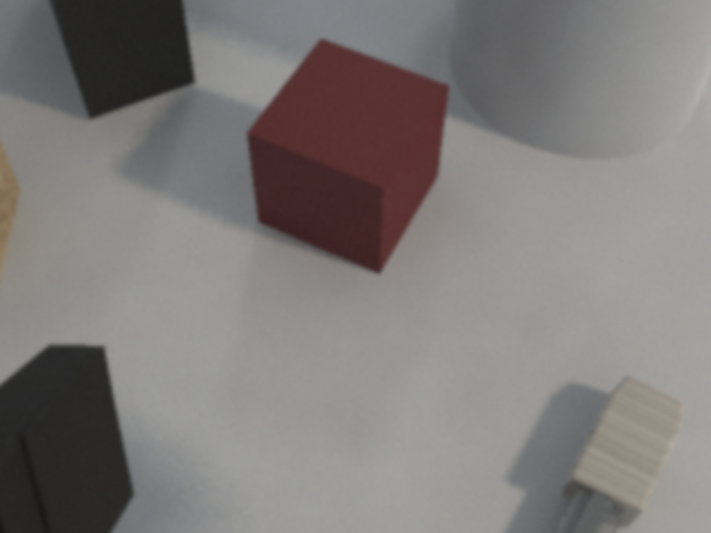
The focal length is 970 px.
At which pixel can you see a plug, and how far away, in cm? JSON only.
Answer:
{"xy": [615, 470], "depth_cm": 20.7}

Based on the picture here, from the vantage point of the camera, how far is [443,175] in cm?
26.8

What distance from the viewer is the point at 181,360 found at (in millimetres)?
237

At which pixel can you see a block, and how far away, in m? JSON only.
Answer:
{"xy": [348, 152], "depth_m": 0.225}

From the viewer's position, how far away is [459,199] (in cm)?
26.3

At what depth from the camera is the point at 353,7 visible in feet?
1.00
